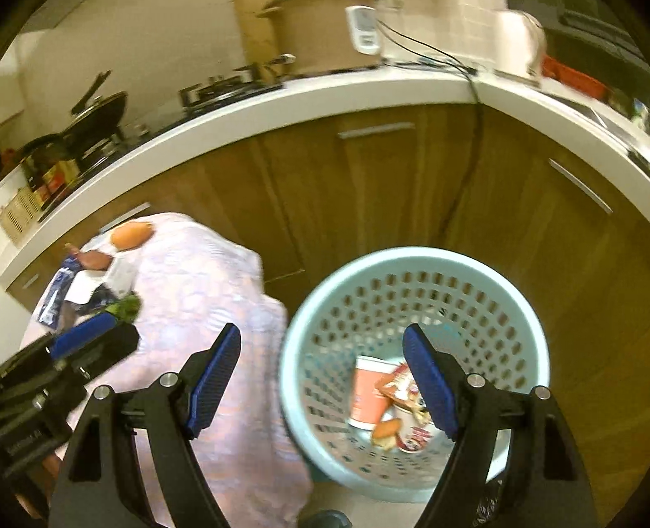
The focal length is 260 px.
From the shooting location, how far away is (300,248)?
559 millimetres

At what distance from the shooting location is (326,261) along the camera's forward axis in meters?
0.607

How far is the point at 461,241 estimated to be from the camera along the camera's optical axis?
64.0 cm

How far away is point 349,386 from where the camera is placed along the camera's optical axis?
0.384 m

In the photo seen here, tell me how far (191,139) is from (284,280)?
0.389 m

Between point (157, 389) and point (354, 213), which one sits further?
point (354, 213)

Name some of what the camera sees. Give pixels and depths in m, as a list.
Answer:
- orange paper cup [366,394]: 0.357 m
- white countertop [308,97]: 0.328 m
- snack bag [402,387]: 0.342 m
- pink floral cloth [208,293]: 0.235 m
- small brownish food scrap [385,431]: 0.313 m
- pale blue perforated basket [412,264]: 0.295 m

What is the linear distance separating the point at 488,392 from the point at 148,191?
50.3cm

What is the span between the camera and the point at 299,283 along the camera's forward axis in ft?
2.091

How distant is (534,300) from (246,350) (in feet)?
1.822

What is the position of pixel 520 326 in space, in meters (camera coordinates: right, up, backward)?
(0.211, -0.068, -0.211)

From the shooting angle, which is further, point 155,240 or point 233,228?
point 233,228

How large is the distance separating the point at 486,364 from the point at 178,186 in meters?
0.553

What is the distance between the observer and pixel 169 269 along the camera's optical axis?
263 mm

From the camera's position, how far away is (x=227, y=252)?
0.304 meters

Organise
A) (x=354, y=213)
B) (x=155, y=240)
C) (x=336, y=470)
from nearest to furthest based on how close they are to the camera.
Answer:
(x=336, y=470), (x=155, y=240), (x=354, y=213)

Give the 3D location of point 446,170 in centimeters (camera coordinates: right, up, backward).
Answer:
(26.8, 20.6, -49.2)

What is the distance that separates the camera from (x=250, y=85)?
0.495m
